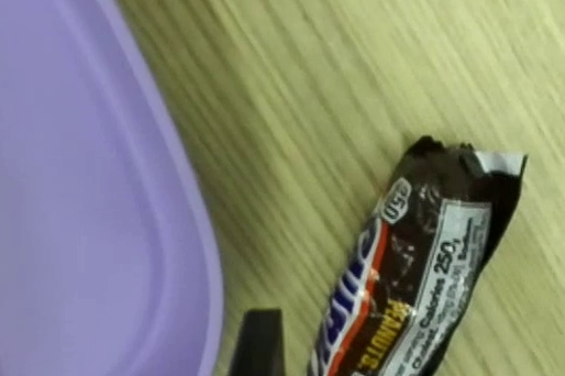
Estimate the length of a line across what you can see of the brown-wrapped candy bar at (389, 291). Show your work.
Real span ≈ 3.2 cm
Edge pixels: (344, 271), (460, 325)
Span in the image = √((460 - 344)² + (325 - 271)²) = 128 px
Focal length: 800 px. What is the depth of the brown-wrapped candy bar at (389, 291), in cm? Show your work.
Distance from the camera = focal length · real span / span in the image = 800 · 3.2 / 128 = 20.0 cm
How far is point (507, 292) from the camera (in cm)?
22.4
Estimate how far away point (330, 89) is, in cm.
20.6
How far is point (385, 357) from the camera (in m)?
0.197
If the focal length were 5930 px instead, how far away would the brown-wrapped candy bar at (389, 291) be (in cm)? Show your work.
Distance from the camera = focal length · real span / span in the image = 5930 · 3.2 / 128 = 148.2 cm
